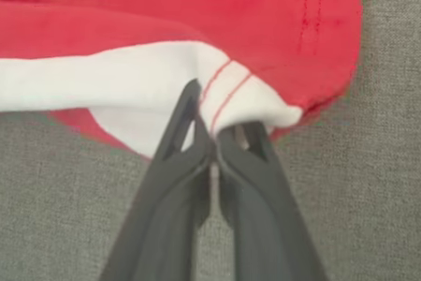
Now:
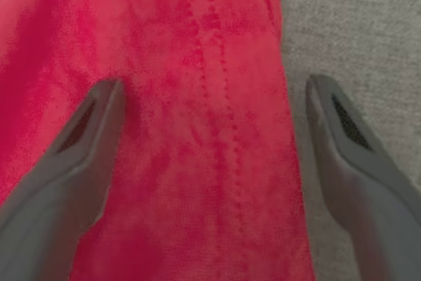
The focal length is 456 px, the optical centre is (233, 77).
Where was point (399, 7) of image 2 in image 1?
out of view
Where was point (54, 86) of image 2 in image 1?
out of view
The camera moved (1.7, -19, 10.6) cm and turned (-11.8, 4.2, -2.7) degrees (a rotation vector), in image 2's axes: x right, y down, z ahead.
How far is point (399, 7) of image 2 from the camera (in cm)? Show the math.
In image 1: out of view, so can't triangulate
Estimated depth ≈ 11.1 cm
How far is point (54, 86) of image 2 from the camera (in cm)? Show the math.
In image 1: out of view, so can't triangulate
Estimated depth ≈ 11.7 cm
